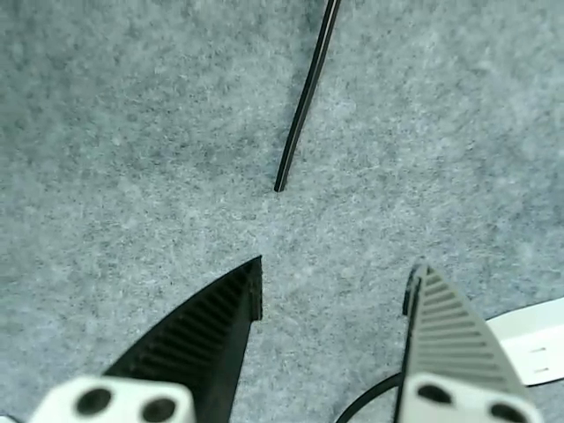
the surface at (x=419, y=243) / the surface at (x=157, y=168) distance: 11.4cm
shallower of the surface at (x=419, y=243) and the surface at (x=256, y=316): the surface at (x=256, y=316)
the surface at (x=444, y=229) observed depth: 16.9cm
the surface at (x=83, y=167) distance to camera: 15.9cm
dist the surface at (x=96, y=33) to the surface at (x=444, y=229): 15.2cm
